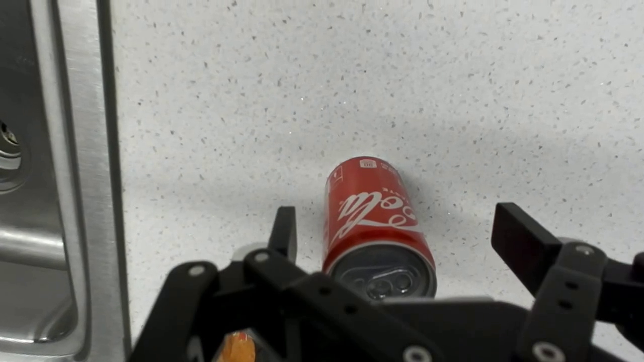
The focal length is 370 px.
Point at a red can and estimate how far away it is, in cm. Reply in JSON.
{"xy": [375, 211], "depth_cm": 18.7}
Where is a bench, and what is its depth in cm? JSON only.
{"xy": [261, 100], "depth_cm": 24.3}
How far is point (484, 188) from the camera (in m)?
0.27
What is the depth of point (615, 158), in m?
0.26
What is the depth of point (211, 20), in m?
0.22
